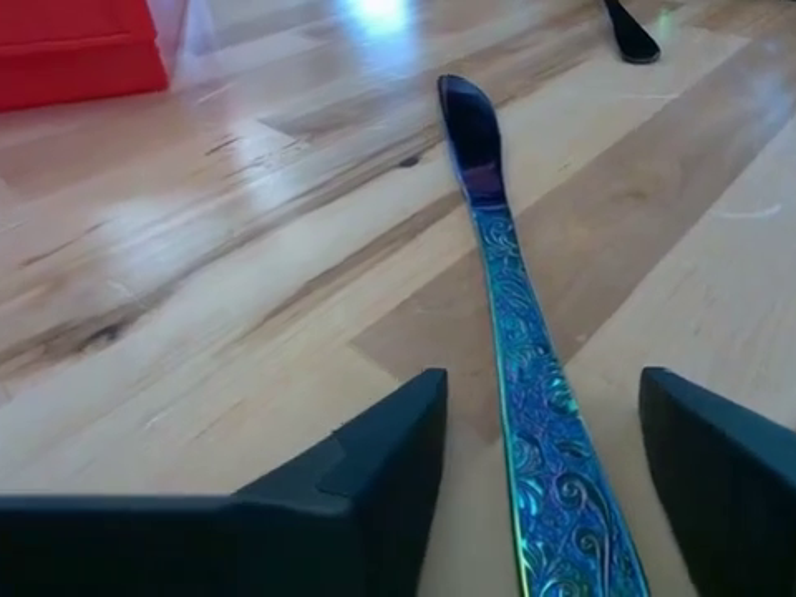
| Euclidean distance to the iridescent knife near (577,556) from fingertips | 3 centimeters |
